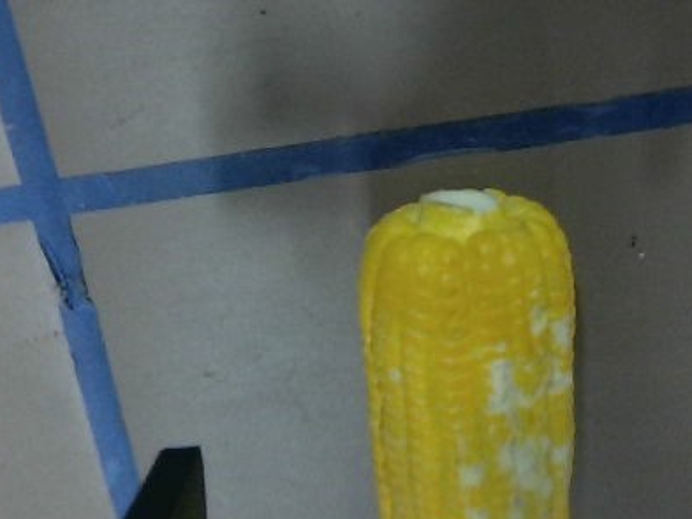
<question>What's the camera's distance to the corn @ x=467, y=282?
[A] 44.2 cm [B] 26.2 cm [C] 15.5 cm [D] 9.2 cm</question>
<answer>[C]</answer>
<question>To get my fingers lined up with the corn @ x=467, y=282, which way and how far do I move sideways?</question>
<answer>Right by 0.4 cm</answer>
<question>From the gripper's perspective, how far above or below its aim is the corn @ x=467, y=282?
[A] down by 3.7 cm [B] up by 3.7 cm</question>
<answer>[B]</answer>
